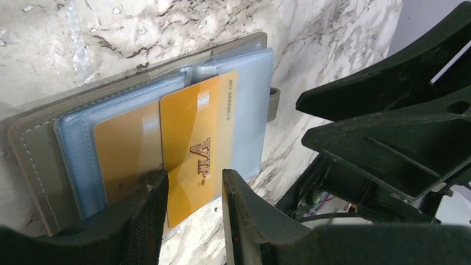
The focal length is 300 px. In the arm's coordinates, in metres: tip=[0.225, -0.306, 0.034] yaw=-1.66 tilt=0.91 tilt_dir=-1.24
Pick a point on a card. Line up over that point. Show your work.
Card: at (197, 109)
Spot straight below the gripper: (178, 166)
Error right in the picture ≈ 0.013 m
Error up in the picture ≈ 0.029 m
Picture right, in the arm's axes = (cos(yaw), sin(yaw)) = (cos(-1.66), sin(-1.66)) = (-0.089, -0.996)
Picture up, in the arm's axes = (-sin(yaw), cos(yaw)) = (0.996, -0.089)
Move = error right × picture right + error up × picture up = 0.013 × (-0.089, -0.996) + 0.029 × (0.996, -0.089) = (0.028, -0.016) m
New position = tip + move = (0.225, -0.306) + (0.028, -0.016) = (0.253, -0.322) m
Length of the move = √(0.028² + (-0.016)²) = 0.032 m
Already lined up (within 0.02 m)? 0.032 ≥ 0.02, so no
